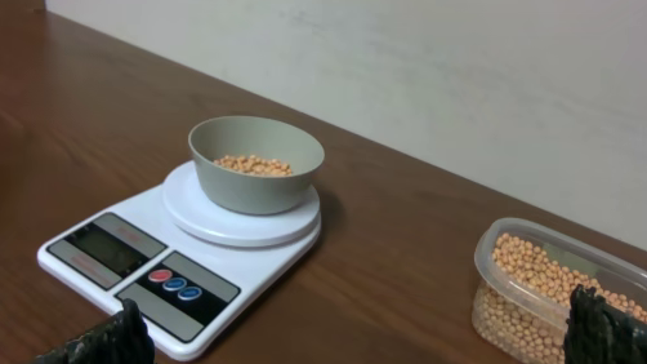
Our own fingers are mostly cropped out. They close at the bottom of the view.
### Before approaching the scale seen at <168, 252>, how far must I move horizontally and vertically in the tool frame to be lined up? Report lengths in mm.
143 mm to the left, 107 mm down

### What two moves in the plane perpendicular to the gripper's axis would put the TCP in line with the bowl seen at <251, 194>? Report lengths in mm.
80 mm to the left, 71 mm down

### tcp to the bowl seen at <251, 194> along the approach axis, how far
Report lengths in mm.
236 mm

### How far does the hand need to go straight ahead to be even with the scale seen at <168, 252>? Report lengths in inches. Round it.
8 in

